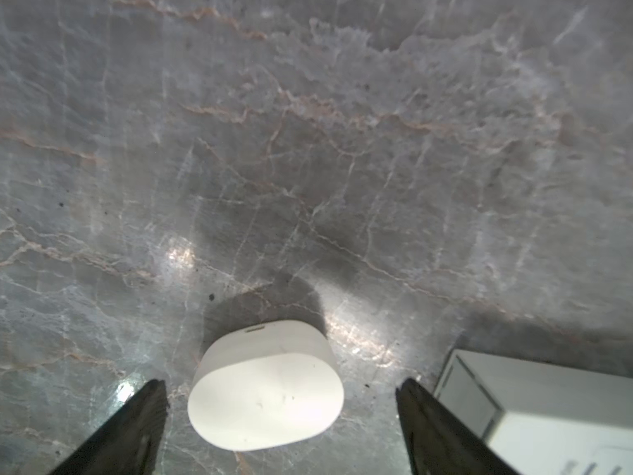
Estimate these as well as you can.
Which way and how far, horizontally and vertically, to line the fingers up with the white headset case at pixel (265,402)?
0.5 centimetres left; 1.2 centimetres down
